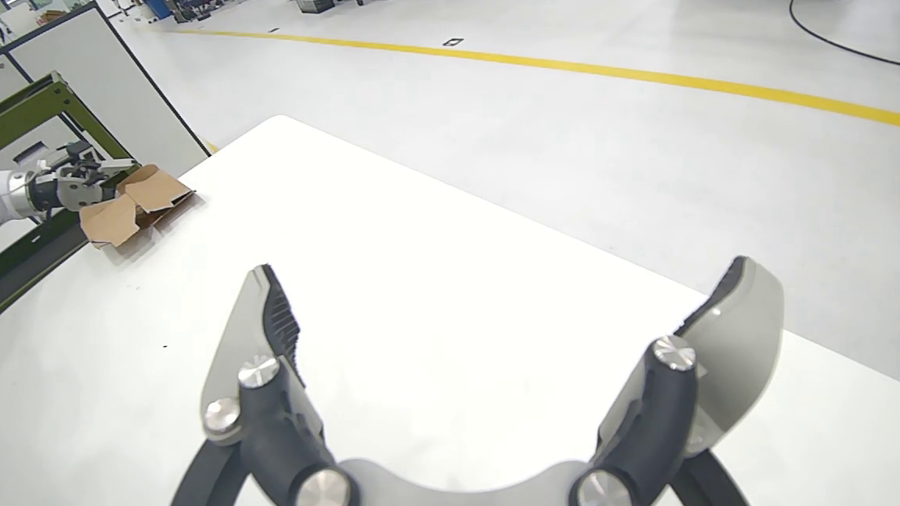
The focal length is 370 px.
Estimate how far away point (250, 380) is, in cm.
7.6
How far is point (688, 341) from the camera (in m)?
0.080
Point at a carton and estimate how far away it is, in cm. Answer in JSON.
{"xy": [147, 195], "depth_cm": 50.3}
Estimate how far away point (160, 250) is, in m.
0.483
